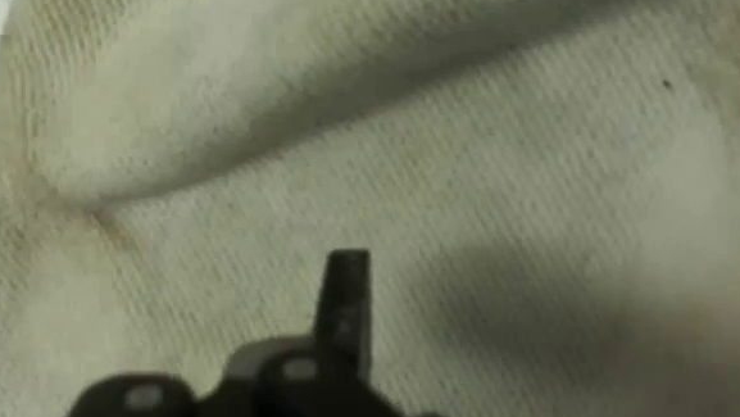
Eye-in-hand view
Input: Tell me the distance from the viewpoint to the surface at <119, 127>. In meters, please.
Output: Approximately 0.184 m.
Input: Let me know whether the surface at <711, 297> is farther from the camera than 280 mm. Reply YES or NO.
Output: NO
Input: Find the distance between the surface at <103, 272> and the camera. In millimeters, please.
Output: 206 mm from the camera.
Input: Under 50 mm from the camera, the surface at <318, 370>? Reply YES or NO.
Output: NO
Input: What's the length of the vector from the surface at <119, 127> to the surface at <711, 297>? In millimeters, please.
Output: They're about 115 mm apart.
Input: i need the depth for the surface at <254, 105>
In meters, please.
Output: 0.167 m.
